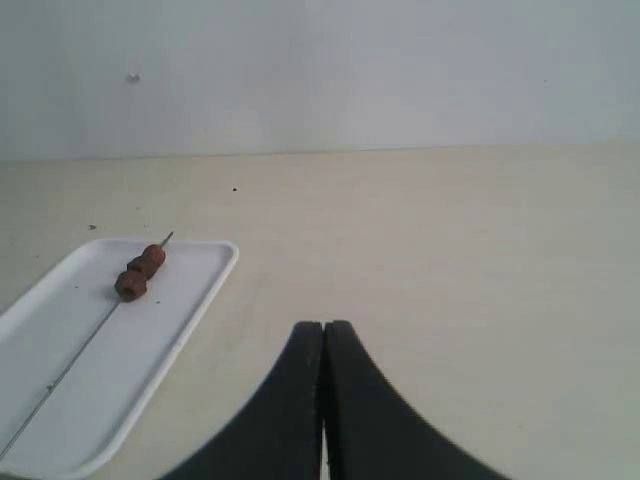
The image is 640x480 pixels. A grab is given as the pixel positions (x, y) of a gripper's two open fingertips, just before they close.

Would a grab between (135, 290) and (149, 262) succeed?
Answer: No

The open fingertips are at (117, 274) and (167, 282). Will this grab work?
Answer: Yes

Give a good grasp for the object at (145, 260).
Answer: [[111, 279], [169, 280]]

